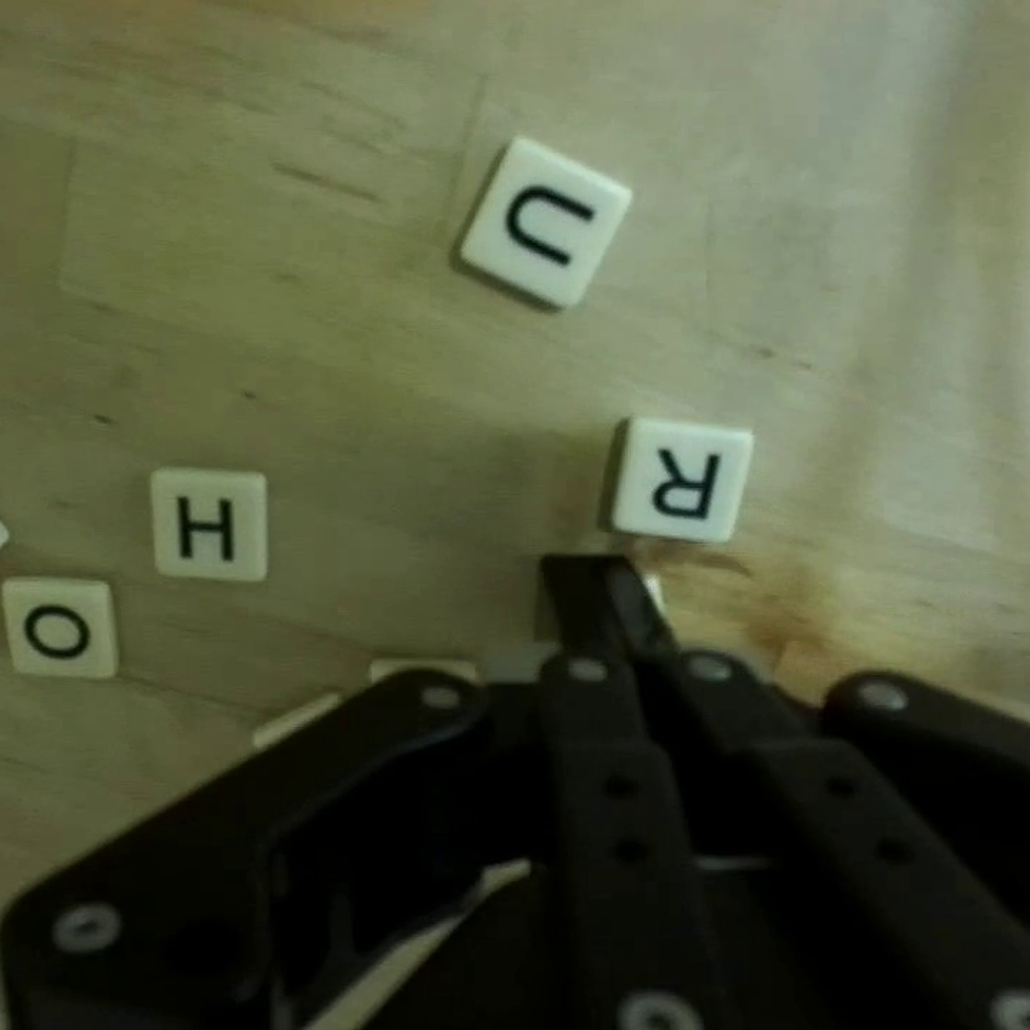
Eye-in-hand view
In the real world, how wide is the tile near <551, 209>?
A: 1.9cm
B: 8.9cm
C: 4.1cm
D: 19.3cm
A
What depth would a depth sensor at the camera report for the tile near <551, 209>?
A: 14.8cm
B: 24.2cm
A
